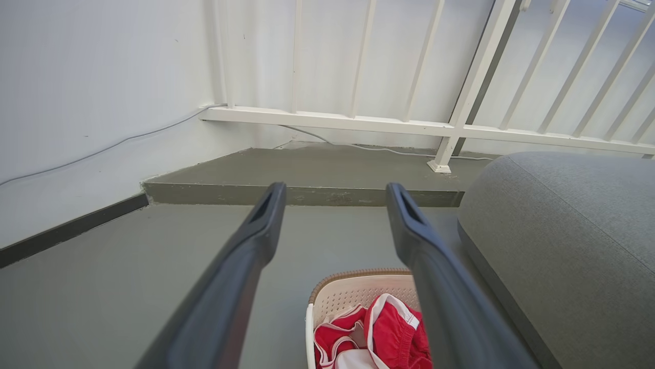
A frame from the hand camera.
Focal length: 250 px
**Camera-to-point at (94, 64) range? [m] Leave out the unit.**
0.498

**Would you say the point at (393, 339) or the point at (170, 225) is farther from the camera?**
point at (170, 225)

**Give an estimate of the distance between the point at (586, 72) and the point at (81, 212). [m] Leave out the unit.**
1.671

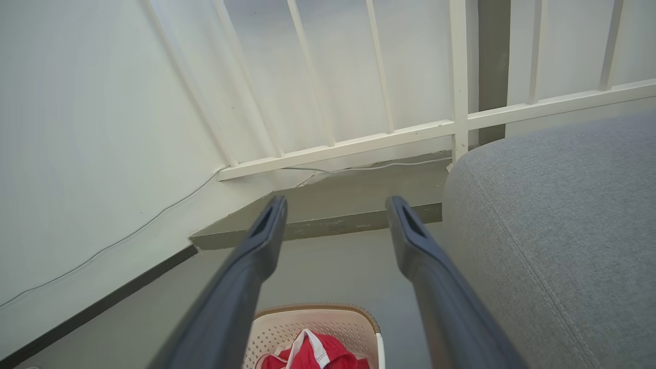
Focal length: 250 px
**Camera-to-point at (105, 283) range? [m] Leave out the unit.**
0.819

**Would you say the point at (591, 296) or the point at (497, 183) is farther from the camera?**
point at (497, 183)

**Give an estimate of the distance between the point at (591, 296) and the point at (105, 283). [m] Leave out the unit.**
1.179

